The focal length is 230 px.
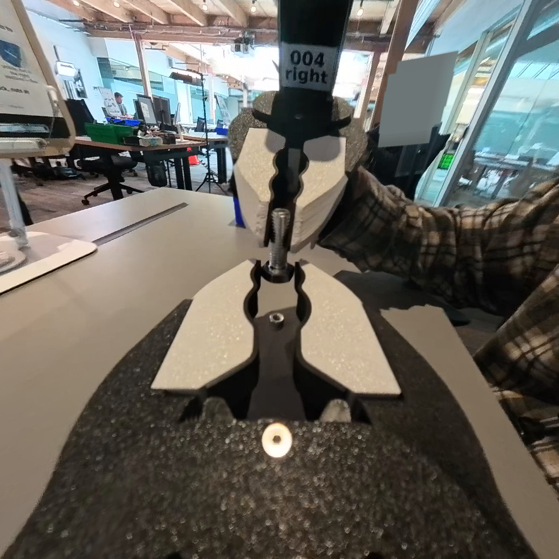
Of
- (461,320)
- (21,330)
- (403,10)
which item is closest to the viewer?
(21,330)

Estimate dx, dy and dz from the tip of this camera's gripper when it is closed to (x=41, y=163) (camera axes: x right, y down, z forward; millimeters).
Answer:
(-3634, -1764, 3442)

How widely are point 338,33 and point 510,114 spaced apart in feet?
13.388

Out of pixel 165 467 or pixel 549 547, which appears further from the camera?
pixel 549 547

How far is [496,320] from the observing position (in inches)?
14.46

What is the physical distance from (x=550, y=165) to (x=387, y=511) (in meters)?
3.604

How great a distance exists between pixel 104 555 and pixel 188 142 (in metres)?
3.232

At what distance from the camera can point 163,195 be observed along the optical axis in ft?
2.386

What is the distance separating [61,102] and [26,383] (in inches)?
15.83

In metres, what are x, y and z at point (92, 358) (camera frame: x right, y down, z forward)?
(-0.181, 0.077, 0.227)

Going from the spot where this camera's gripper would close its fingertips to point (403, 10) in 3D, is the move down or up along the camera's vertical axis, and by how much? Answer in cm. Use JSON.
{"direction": "up", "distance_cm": 313.8}

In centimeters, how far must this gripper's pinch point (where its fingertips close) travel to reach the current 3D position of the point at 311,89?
14.6

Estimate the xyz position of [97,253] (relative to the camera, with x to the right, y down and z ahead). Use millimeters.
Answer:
(-307, -44, 396)

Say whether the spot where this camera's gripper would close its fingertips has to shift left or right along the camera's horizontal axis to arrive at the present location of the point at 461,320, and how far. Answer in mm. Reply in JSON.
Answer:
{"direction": "right", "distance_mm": 300}

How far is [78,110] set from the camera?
2644 millimetres

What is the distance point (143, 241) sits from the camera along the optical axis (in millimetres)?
446

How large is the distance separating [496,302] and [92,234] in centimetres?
67.9

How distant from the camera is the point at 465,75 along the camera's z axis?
366.2 centimetres

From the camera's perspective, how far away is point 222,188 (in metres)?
3.607

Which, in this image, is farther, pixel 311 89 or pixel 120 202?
pixel 120 202

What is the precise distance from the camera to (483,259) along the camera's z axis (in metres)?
0.316

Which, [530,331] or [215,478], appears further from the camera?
[530,331]

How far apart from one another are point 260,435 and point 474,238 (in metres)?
0.394

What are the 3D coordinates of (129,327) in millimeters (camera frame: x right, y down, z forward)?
(-169, 54, 264)

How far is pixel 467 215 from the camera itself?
0.335 meters

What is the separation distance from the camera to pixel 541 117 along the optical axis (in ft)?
7.814

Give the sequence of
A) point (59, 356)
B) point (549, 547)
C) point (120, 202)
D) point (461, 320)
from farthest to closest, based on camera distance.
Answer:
point (120, 202) > point (461, 320) > point (59, 356) > point (549, 547)
